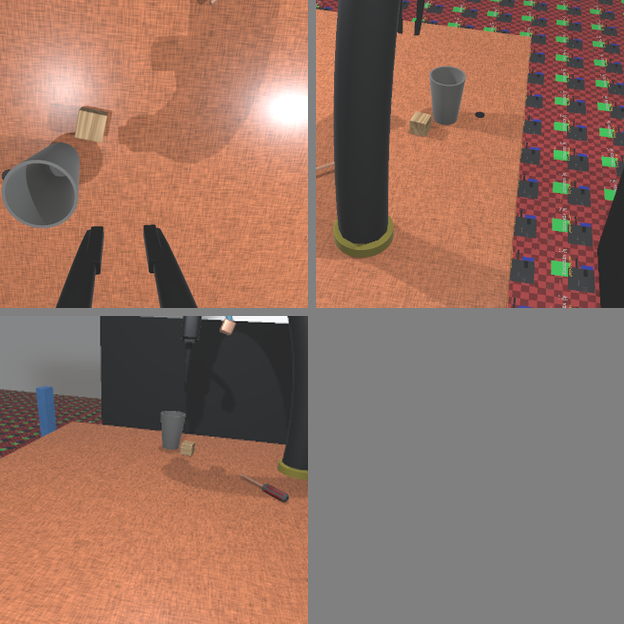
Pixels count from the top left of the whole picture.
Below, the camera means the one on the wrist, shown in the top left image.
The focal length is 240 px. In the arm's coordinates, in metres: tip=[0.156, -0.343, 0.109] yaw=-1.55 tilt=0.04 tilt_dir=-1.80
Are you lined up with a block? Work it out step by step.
Block: at (90, 124)
Spot straight below the gripper: (115, 139)
Offset right in the image ≈ -0.026 m
Offset up in the image ≈ 0.027 m
Image right, in the arm's axes = (cos(yaw), sin(yaw)) = (cos(-1.55), sin(-1.55)) = (0.021, -1.000)
Image up, in the arm's axes = (-sin(yaw), cos(yaw)) = (1.000, 0.021)
Move = offset right × image right + offset up × image up = -0.026 × (0.021, -1.000) + 0.027 × (1.000, 0.021) = (0.026, 0.027) m
Target = tip + move = (0.156, -0.343) + (0.026, 0.027) = (0.182, -0.316) m
Length of the move = √(0.026² + 0.027²) = 0.037 m
Lined up (within 0.02 m)? 0.037 ≥ 0.02, so no
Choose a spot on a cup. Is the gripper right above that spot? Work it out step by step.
Cup: at (43, 187)
Spot straight below the gripper: (115, 139)
Offset right in the image ≈ -0.085 m
Offset up in the image ≈ -0.042 m
Image right, in the arm's axes = (cos(yaw), sin(yaw)) = (cos(-1.55), sin(-1.55)) = (0.021, -1.000)
Image up, in the arm's axes = (-sin(yaw), cos(yaw)) = (1.000, 0.021)
Move = offset right × image right + offset up × image up = -0.085 × (0.021, -1.000) + (-0.042) × (1.000, 0.021) = (-0.044, 0.084) m
Target = tip + move = (0.156, -0.343) + (-0.044, 0.084) = (0.112, -0.259) m
Length of the move = √((-0.044)² + 0.084²) = 0.095 m
Lined up (within 0.02 m)? 0.095 ≥ 0.02, so no
